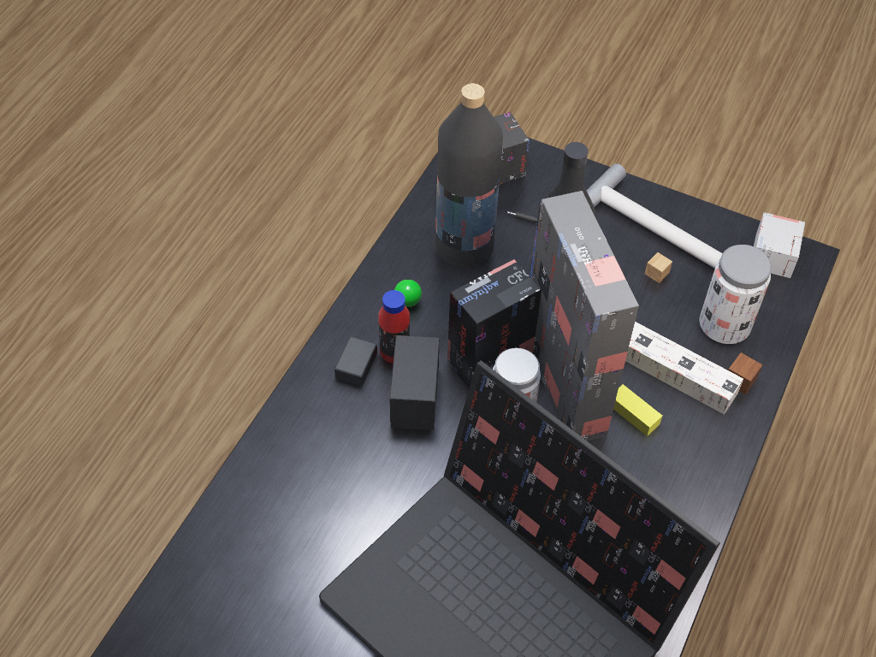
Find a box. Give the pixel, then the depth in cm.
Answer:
(414,382), 162.4 cm

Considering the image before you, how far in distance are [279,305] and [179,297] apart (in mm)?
217

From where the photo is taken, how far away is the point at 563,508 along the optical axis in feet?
4.848

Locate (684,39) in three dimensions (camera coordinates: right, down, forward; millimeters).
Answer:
(634, -742, 3174)

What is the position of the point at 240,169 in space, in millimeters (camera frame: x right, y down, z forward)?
(-460, -370, 2879)

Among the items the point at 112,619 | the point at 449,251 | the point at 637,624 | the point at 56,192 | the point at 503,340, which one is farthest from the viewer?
the point at 56,192

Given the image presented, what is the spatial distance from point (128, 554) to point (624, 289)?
1.258 meters

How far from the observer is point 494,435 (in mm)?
1505

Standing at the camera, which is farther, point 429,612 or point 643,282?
point 643,282

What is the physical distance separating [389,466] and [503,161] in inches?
21.10

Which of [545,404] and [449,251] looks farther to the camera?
[449,251]

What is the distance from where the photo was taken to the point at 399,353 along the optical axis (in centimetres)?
165.1

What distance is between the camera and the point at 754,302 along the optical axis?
66.14 inches

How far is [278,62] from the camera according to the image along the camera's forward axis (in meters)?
3.097

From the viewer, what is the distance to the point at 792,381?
255.7 centimetres

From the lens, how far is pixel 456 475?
159.2 centimetres

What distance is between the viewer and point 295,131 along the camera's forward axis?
116.37 inches

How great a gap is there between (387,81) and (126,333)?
0.940 meters

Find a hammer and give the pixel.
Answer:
(647,216)
